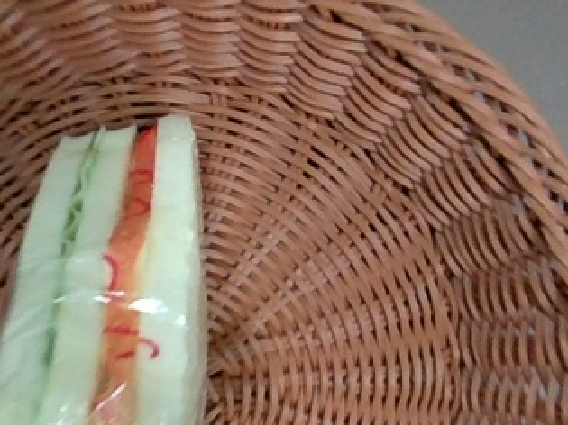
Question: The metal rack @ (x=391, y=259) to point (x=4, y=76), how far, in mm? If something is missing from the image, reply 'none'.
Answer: none

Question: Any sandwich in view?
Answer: yes

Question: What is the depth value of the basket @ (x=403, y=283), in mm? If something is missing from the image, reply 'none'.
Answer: 254

